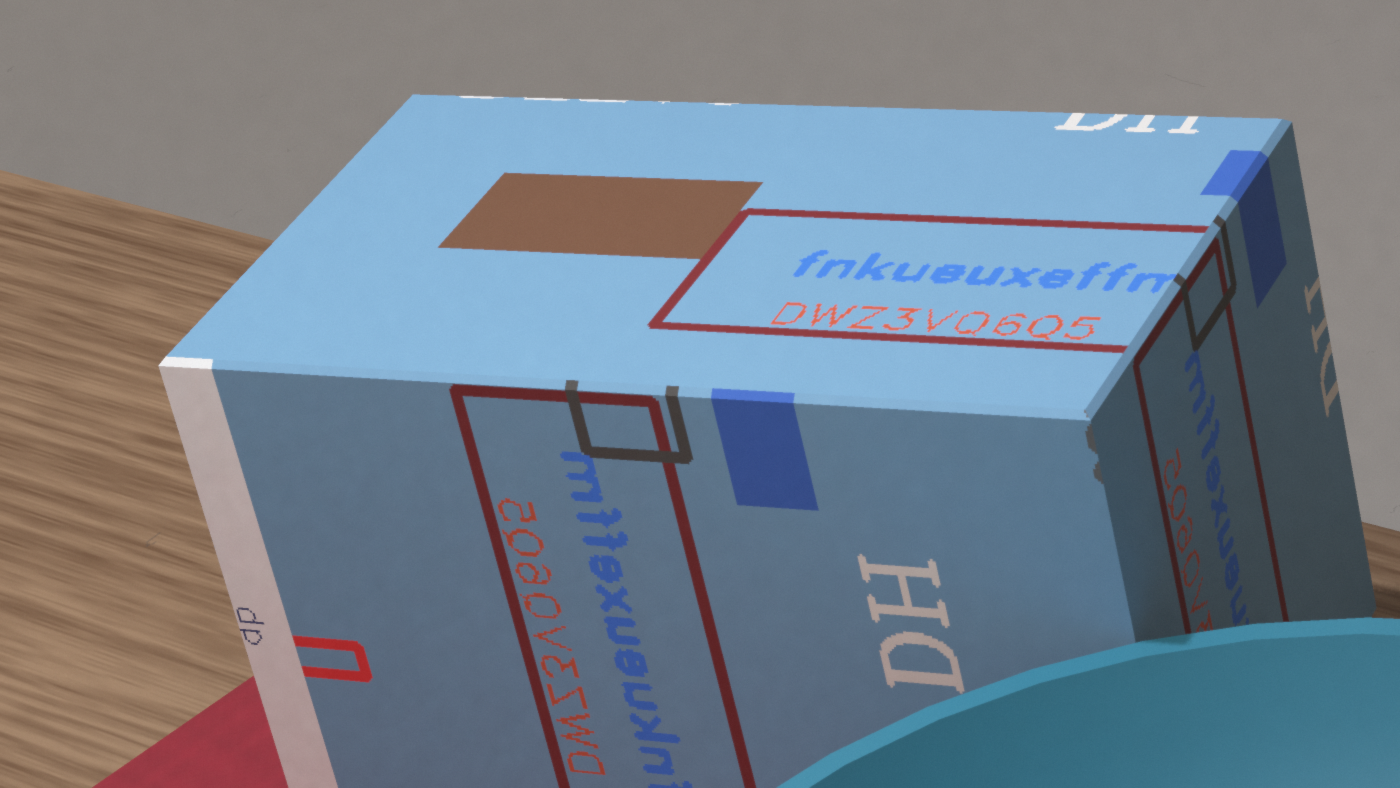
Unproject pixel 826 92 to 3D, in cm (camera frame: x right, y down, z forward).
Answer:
(6.7, -15.9, 266.1)

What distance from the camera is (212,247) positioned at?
76.5 centimetres

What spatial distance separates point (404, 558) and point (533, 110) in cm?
6.5

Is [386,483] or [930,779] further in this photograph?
[386,483]

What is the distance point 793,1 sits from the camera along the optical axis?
276.4cm

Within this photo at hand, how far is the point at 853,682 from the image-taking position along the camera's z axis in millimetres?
563

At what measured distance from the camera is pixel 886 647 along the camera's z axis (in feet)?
1.832

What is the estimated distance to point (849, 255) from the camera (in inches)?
22.39

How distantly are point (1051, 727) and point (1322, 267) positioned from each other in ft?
6.148

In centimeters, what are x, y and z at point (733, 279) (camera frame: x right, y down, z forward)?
(0.4, -1.3, 57.0)

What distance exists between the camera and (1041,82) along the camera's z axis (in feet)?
8.590

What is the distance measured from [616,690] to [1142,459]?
0.242ft

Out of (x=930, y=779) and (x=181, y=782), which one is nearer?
(x=930, y=779)

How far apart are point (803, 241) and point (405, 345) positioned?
0.153 ft

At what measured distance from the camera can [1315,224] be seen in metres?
2.430

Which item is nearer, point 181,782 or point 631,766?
point 631,766

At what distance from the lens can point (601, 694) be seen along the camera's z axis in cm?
58.1
